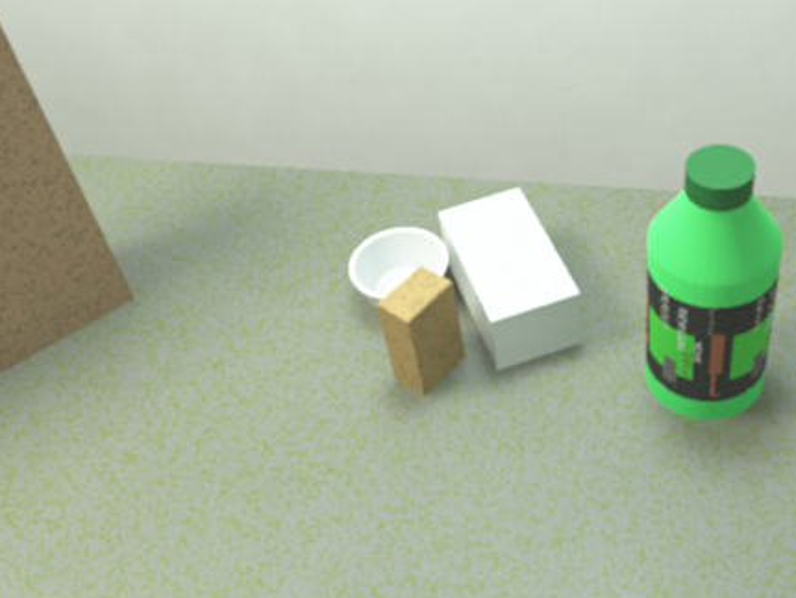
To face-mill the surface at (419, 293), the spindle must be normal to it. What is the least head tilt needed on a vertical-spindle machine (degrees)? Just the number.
1
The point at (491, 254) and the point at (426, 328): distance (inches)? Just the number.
2.6
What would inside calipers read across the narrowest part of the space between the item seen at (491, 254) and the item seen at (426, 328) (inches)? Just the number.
0.5
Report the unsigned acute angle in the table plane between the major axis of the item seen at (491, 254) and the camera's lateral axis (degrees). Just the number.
74
